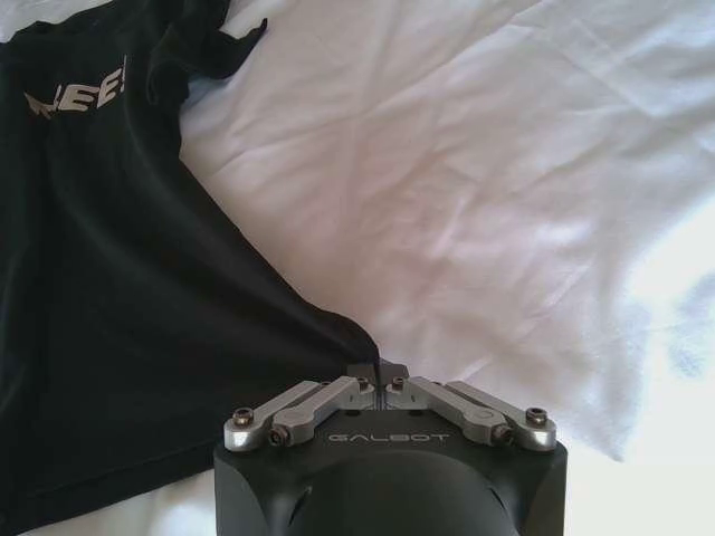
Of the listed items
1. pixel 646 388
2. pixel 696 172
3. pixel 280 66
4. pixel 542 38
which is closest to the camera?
pixel 646 388

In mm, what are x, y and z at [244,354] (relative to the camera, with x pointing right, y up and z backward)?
(-65, -50, -262)

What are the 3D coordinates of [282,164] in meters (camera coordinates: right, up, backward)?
(-0.054, 0.083, -0.340)

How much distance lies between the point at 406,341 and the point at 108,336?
204 millimetres

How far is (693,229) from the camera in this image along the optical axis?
219mm

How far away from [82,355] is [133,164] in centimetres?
16.6

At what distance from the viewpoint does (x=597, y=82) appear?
278 millimetres

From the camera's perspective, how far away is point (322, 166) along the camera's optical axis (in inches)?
12.90

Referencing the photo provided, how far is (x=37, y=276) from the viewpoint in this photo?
1.102ft

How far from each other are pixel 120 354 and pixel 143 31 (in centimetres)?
40.5

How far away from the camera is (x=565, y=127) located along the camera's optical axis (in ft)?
0.896

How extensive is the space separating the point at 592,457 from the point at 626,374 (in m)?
0.042

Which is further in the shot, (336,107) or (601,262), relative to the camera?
(336,107)

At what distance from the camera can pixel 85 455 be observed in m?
0.257

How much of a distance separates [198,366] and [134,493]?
2.94 inches

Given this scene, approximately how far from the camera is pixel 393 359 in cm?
24.2

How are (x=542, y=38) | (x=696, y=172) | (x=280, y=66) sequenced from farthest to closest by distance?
(x=280, y=66), (x=542, y=38), (x=696, y=172)

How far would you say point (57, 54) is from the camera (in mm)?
549

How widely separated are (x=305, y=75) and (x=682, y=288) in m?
0.320

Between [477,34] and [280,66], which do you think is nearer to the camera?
[477,34]

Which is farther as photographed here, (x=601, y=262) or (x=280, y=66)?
(x=280, y=66)

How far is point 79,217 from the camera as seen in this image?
1.174ft

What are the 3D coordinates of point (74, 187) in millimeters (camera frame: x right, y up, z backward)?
(-244, 74, -381)
